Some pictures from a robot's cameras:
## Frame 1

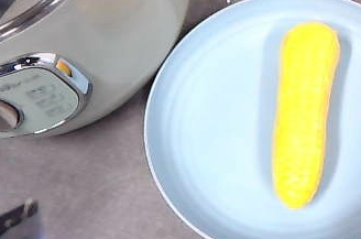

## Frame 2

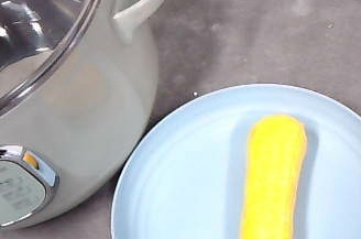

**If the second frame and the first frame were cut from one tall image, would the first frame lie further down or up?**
down

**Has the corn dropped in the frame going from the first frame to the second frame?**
yes

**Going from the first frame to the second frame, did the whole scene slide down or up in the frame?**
down

